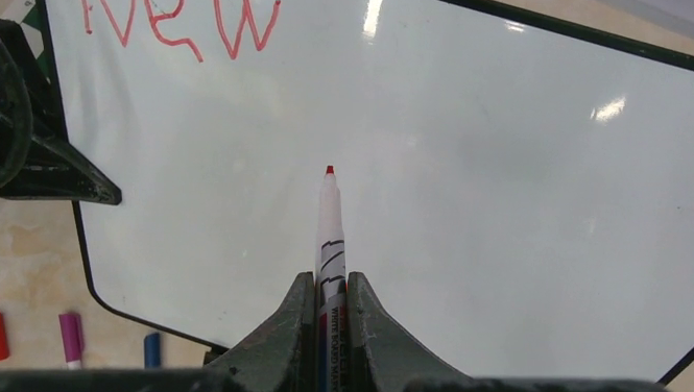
From where this photo was taken, how far away is the spot at (563, 356)? Roughly is fine. Answer: 29 centimeters
From where this photo was taken, how far away is the spot at (443, 69)? Roughly is fine. Answer: 21 centimeters
From where this photo was taken, how far away is the spot at (362, 192)? Roughly is fine. Answer: 26 centimeters
